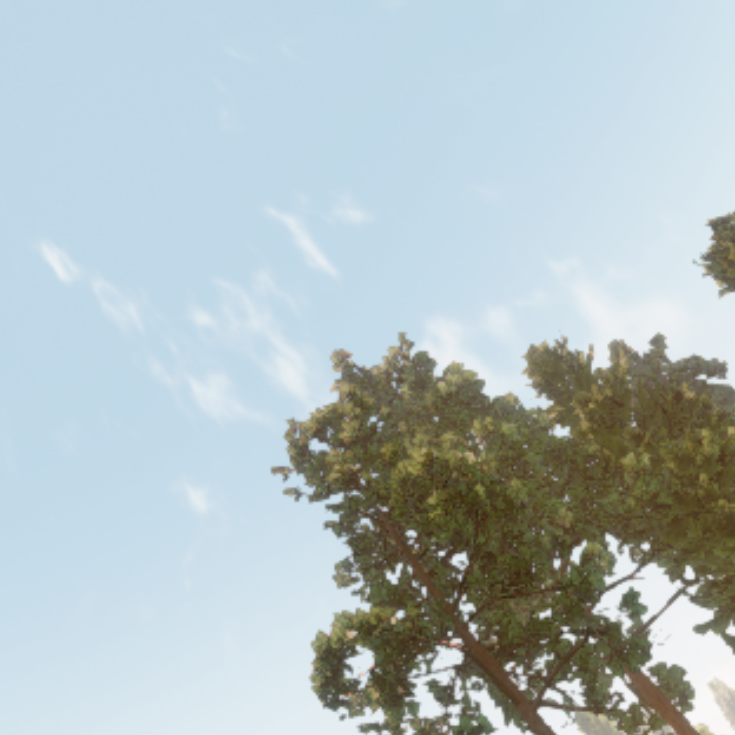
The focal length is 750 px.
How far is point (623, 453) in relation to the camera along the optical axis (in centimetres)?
5922

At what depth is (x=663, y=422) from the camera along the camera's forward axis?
194ft

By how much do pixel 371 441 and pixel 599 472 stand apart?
18358 millimetres

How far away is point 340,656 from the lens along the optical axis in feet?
119

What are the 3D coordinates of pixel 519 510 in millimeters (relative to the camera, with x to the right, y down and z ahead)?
(9058, 8775, 43752)

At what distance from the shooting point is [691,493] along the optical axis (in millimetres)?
51129

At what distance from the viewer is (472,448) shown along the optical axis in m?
60.9

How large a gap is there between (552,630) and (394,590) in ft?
30.3

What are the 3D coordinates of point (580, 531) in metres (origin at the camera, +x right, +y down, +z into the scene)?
(14.35, 11.33, 49.25)

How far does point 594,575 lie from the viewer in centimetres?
3577

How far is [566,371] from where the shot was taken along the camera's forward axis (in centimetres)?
6826

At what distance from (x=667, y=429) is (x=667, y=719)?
2213 centimetres

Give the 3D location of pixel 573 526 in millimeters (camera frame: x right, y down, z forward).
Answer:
(14576, 11570, 51776)

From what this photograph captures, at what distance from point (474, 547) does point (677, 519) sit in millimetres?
18950

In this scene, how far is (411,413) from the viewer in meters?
70.1

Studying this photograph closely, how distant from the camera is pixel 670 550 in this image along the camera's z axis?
53.5 metres
